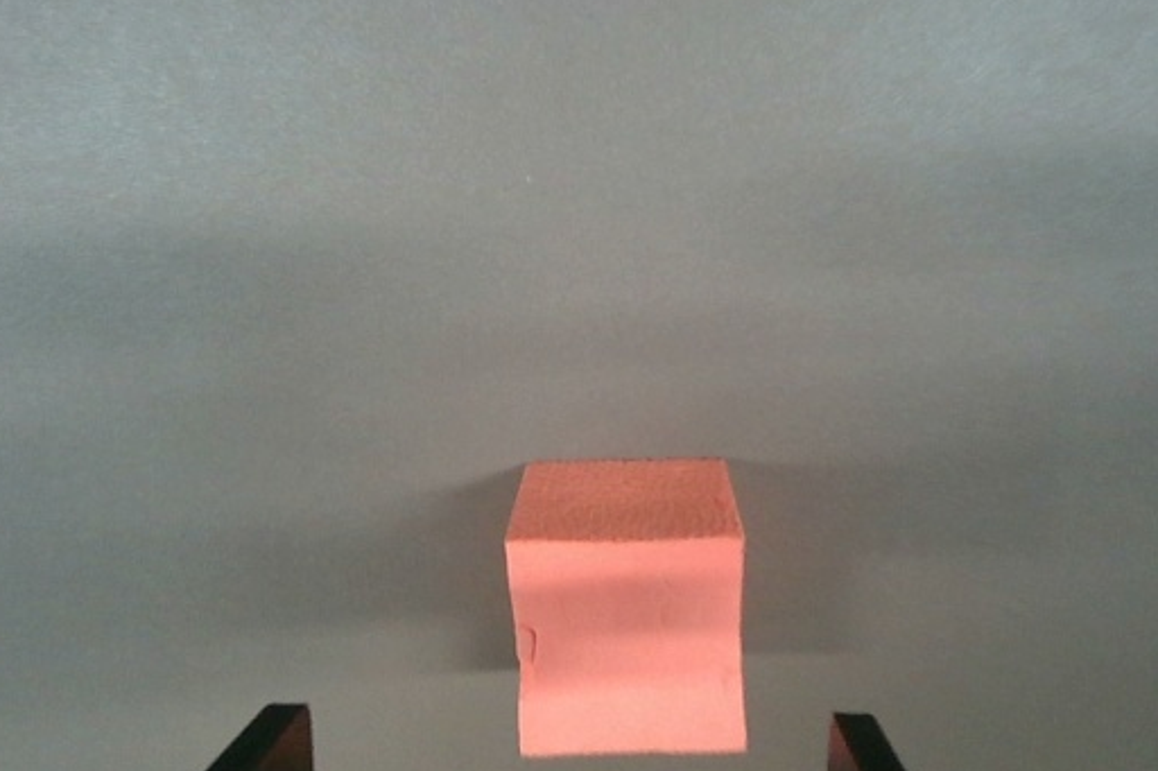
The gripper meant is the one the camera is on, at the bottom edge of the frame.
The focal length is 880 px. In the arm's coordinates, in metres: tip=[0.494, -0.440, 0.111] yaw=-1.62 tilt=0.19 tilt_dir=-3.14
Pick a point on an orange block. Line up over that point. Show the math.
Orange block: at (629, 602)
Going straight down, the gripper lands at: (582, 622)
Offset right in the image ≈ 0.012 m
Offset up in the image ≈ 0.006 m
Image right, in the arm's axes = (cos(yaw), sin(yaw)) = (cos(-1.62), sin(-1.62)) = (-0.049, -0.999)
Image up, in the arm's axes = (-sin(yaw), cos(yaw)) = (0.999, -0.049)
Move = offset right * image right + offset up * image up = 0.012 * (-0.049, -0.999) + 0.006 * (0.999, -0.049) = (0.005, -0.012) m
Target = tip + move = (0.494, -0.440) + (0.005, -0.012) = (0.499, -0.452) m
Distance to move = sqrt(0.005^2 + (-0.012)^2) = 0.013 m
Lined up before the move (within 0.02 m)? 0.013 < 0.02, so yes
